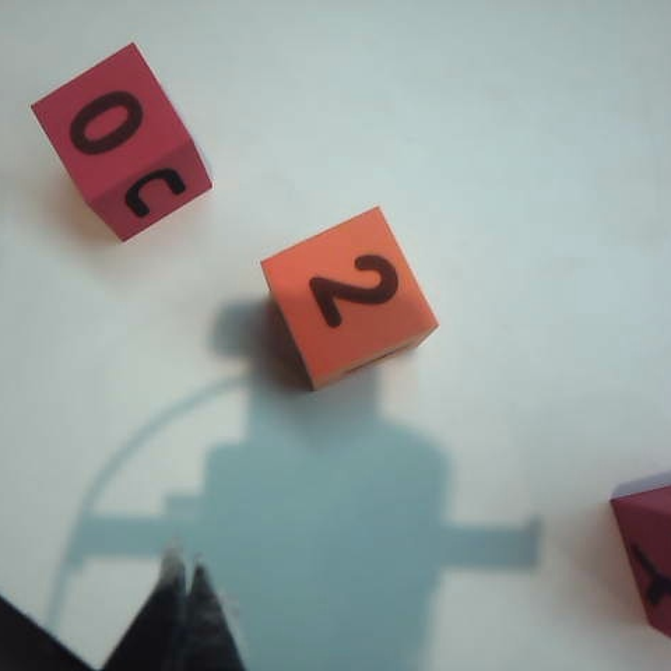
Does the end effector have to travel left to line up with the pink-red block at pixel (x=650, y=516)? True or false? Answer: false
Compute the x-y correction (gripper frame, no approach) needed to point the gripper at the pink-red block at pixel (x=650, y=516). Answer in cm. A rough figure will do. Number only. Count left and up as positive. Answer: [-15, -10]
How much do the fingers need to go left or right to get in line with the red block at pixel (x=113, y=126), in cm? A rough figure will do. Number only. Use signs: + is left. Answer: +5
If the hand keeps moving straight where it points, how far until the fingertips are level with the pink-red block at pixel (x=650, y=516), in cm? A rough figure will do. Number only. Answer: 11
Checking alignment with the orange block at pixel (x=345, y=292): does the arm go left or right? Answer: right
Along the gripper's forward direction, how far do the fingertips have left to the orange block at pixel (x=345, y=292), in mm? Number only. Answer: 151
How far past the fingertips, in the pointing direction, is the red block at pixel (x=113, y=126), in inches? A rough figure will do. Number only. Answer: 8
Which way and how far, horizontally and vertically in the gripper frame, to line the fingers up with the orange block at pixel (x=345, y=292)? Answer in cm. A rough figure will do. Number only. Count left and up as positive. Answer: [-4, -3]
